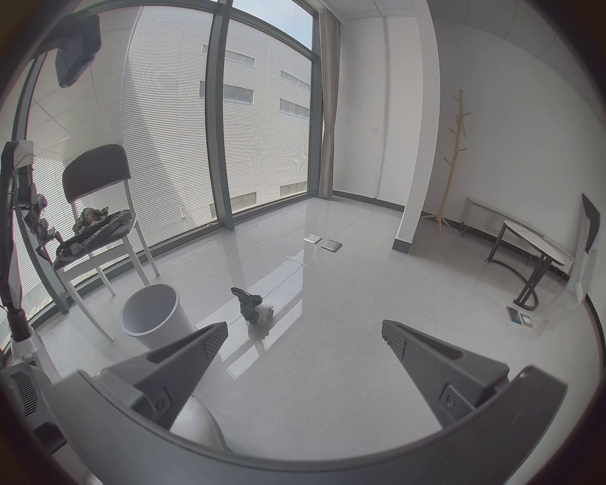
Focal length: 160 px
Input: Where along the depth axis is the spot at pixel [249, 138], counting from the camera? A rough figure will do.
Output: roughly 1.4 metres
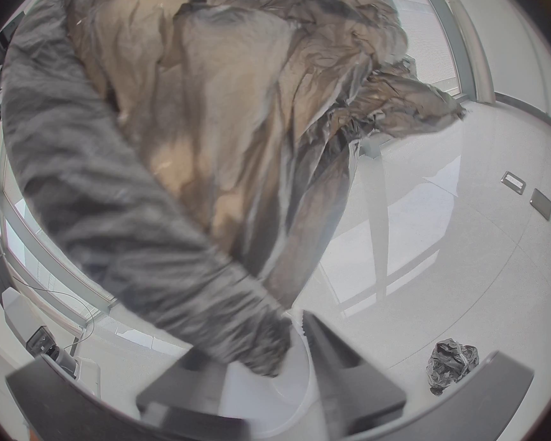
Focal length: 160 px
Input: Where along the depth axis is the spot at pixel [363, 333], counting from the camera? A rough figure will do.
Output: roughly 0.3 metres
